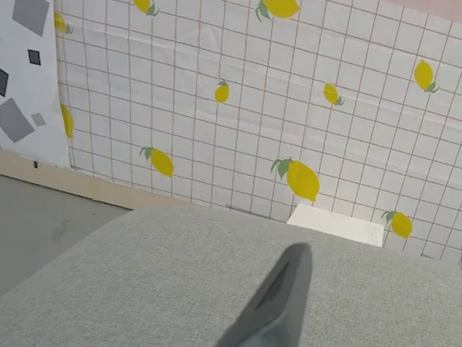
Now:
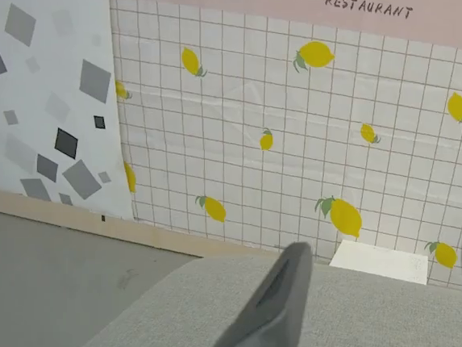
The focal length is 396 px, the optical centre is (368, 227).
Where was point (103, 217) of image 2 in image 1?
[36, 163]
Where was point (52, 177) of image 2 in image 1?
out of view
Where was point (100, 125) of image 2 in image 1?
[35, 61]
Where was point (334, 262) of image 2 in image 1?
[288, 225]
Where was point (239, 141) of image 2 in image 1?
[192, 91]
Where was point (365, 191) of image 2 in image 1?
[325, 155]
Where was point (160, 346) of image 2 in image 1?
[98, 294]
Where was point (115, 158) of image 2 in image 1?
[51, 99]
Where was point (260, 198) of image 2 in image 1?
[212, 154]
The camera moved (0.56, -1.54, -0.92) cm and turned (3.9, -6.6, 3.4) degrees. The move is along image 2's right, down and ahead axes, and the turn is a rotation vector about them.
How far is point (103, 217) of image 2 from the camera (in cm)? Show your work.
In image 1: (36, 163)
Lens distortion: too large to triangulate
Estimated depth ≈ 108.1 cm
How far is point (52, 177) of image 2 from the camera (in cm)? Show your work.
In image 1: out of view, so can't triangulate
Estimated depth ≈ 104.8 cm
